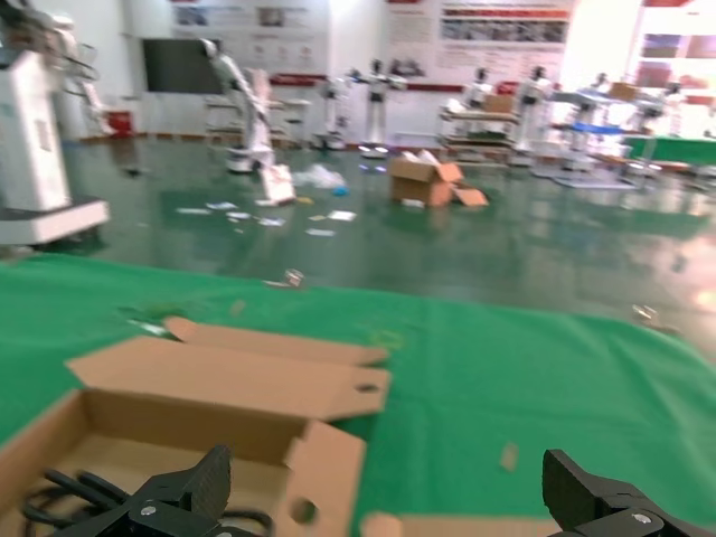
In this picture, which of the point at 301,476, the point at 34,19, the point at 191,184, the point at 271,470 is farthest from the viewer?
the point at 191,184

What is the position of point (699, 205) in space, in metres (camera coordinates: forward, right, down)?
(4.325, 3.388, -0.661)

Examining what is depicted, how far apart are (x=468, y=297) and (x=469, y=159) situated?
12.060 feet

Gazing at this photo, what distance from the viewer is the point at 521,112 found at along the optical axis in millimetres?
5297

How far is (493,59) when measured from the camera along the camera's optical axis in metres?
5.474

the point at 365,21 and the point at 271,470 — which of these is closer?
the point at 271,470

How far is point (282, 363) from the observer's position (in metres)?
0.521

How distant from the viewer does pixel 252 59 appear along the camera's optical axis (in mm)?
5658

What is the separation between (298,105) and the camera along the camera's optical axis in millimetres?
5837

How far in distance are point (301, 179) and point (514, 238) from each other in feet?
7.798

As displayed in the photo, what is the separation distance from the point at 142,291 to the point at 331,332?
1.060 feet

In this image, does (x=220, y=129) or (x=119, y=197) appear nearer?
(x=119, y=197)

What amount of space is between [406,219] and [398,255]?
31.44 inches

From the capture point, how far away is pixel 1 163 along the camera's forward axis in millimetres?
2316

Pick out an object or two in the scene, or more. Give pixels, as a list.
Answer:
- cable (71, 490)

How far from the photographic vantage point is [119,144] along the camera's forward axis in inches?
232.27

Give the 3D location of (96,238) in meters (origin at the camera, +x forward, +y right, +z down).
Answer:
(2.939, -1.782, -0.221)

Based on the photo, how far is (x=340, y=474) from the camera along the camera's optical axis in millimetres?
327
